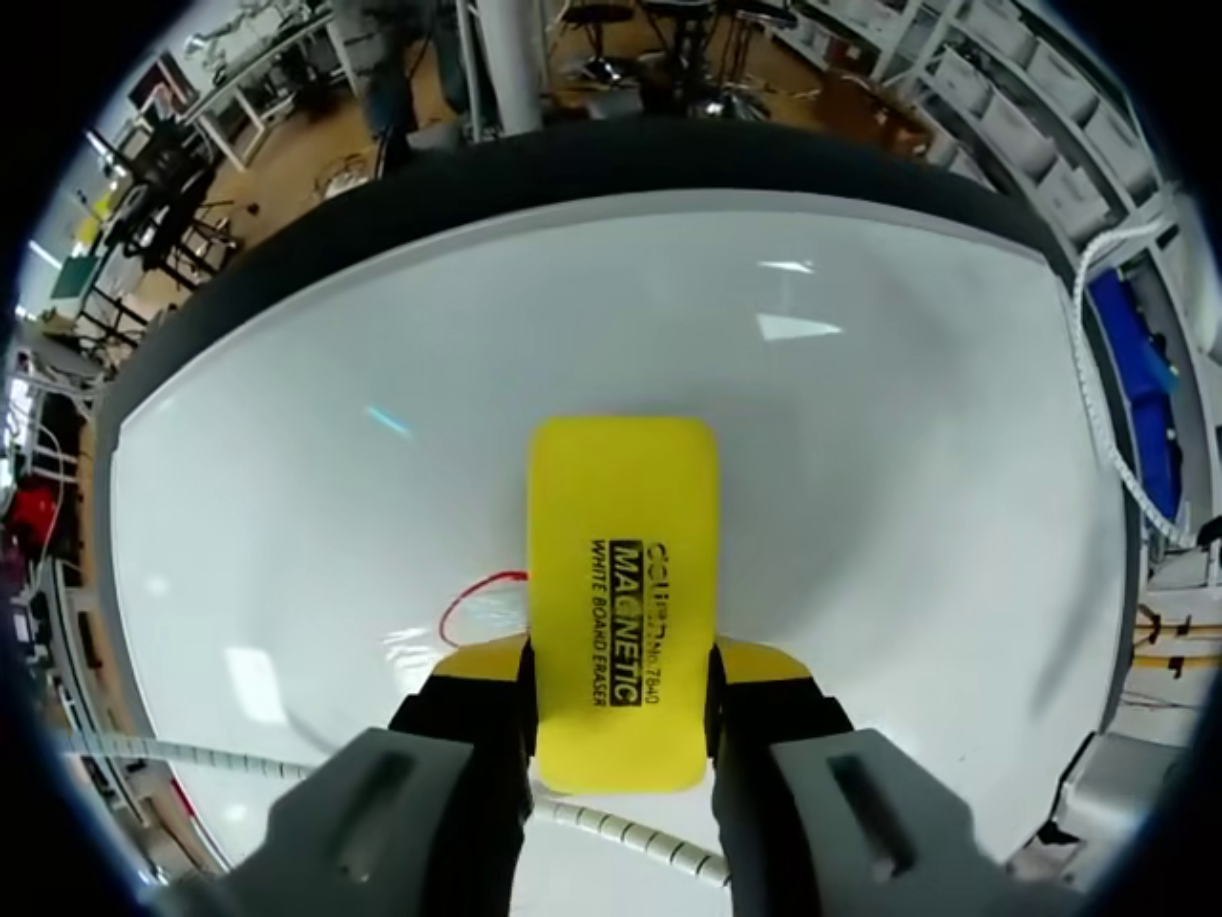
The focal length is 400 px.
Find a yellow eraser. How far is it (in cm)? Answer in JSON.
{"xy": [621, 486], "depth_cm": 9.2}
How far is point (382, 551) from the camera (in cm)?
12.4
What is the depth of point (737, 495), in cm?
12.9
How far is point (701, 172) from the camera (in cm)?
15.2
